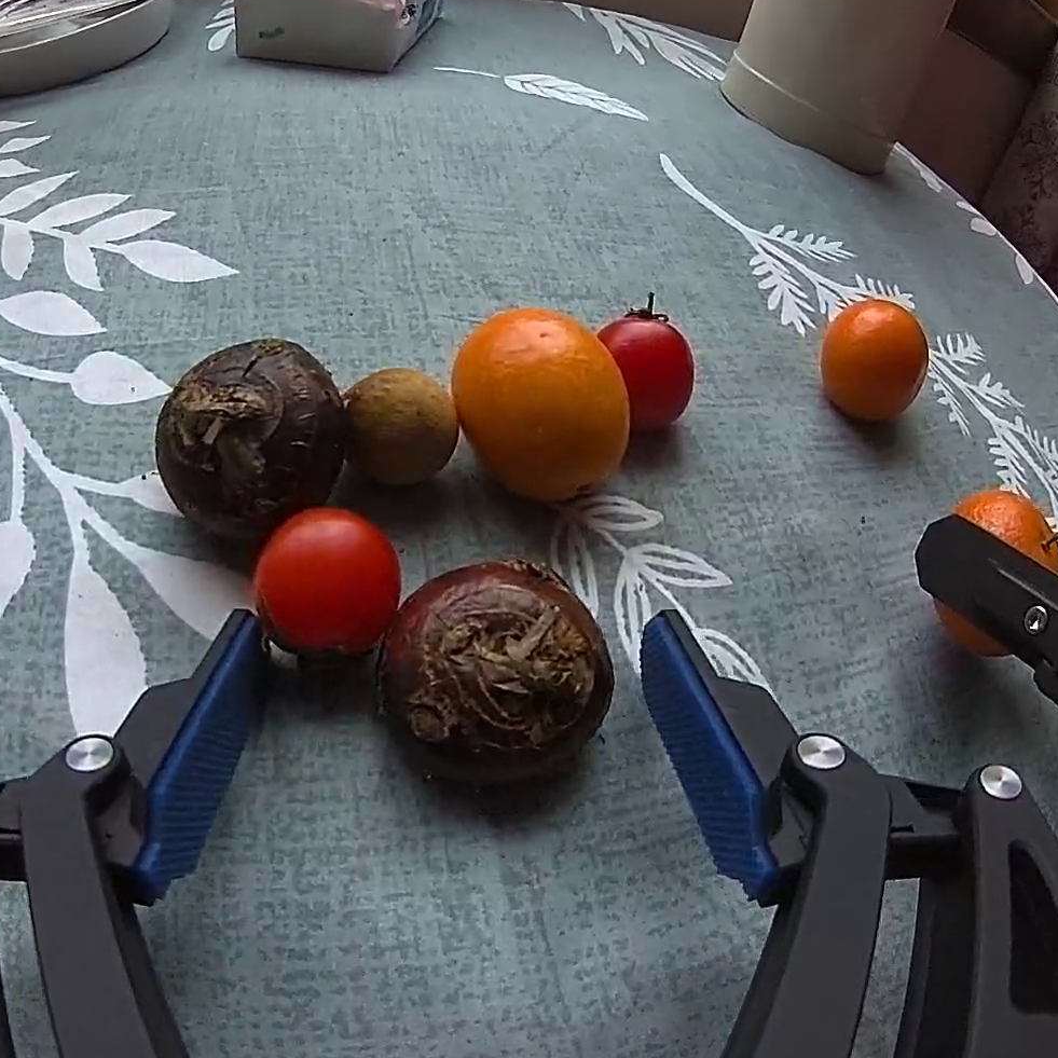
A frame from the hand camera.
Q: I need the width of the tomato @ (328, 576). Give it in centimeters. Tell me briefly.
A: Width-wise, the tomato @ (328, 576) comes in at 2.6 cm.
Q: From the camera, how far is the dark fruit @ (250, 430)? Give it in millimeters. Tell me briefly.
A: From the lens, the dark fruit @ (250, 430) is about 121 mm away.
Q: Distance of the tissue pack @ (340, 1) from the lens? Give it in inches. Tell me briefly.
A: The distance from the camera to the tissue pack @ (340, 1) is 10.8 in.
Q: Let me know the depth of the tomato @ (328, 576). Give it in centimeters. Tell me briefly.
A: Along the camera's viewing axis, the tomato @ (328, 576) is 10.9 cm out.
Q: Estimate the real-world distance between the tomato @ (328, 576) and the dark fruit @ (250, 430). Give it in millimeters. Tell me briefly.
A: The straight-line distance between the tomato @ (328, 576) and the dark fruit @ (250, 430) is 32 mm.
